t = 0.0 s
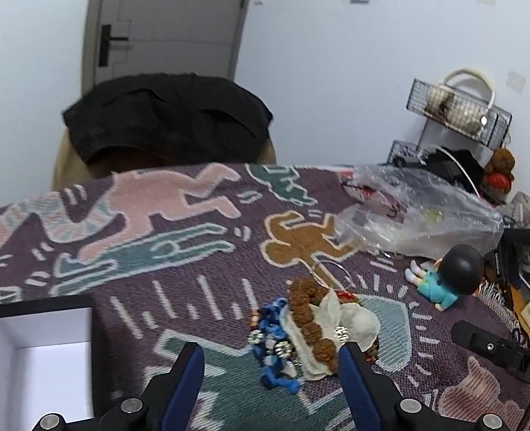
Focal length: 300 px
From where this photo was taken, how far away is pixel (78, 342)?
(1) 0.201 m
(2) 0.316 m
(1)
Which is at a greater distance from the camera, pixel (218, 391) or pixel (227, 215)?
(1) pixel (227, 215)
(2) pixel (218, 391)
(1)
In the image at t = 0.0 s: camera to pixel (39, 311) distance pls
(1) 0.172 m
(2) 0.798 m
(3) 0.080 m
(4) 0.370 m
(1)
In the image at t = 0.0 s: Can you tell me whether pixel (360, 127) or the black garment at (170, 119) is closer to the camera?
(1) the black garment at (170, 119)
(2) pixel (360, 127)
(1)
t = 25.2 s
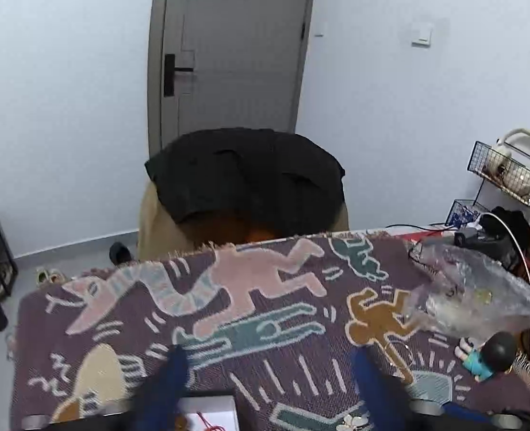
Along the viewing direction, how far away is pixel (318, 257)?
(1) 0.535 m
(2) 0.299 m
(1)
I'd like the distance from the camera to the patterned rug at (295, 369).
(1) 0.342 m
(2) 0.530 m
(1)
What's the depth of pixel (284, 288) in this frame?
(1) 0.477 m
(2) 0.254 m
(1)
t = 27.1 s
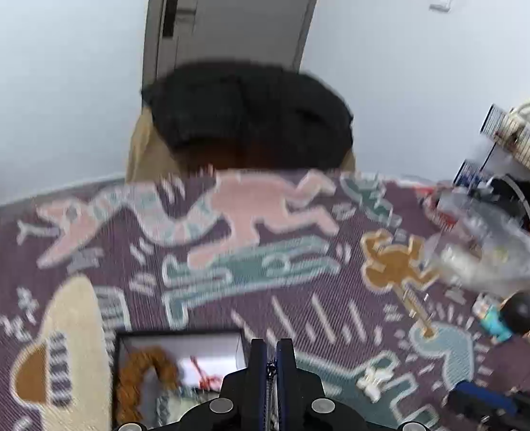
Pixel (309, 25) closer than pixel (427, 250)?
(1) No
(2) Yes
(1)
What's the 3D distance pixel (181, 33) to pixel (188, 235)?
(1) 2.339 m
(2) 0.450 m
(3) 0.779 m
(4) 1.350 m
(4)
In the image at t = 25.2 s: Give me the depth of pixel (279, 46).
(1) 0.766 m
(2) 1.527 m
(2)
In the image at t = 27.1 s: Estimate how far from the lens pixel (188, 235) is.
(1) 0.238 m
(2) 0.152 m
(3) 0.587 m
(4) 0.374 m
(4)
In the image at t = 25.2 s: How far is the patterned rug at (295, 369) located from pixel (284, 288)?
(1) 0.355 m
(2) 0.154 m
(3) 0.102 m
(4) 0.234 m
(2)
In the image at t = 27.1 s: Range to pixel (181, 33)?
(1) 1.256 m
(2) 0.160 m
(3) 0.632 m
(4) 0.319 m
(1)
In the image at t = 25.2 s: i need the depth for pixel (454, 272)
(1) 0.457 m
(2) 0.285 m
(1)
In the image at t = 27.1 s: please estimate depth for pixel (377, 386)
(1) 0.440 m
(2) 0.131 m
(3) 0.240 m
(3)
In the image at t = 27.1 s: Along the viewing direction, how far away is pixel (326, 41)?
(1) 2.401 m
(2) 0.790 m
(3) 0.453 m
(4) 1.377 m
(4)
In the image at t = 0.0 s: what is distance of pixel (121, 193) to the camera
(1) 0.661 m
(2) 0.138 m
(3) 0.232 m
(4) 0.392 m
(4)
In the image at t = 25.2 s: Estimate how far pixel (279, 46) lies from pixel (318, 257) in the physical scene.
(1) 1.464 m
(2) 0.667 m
(1)
